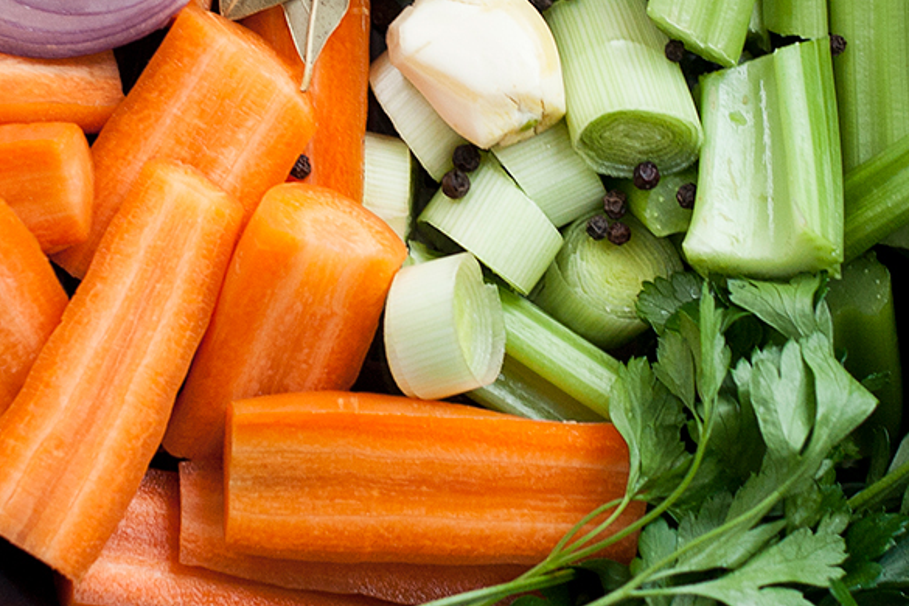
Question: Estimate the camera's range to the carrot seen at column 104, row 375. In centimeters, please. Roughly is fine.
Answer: 31

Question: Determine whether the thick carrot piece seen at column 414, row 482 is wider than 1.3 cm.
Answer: Yes.

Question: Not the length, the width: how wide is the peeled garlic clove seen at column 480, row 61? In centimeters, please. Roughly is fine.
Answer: 3

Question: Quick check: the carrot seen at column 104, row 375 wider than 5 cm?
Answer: No.

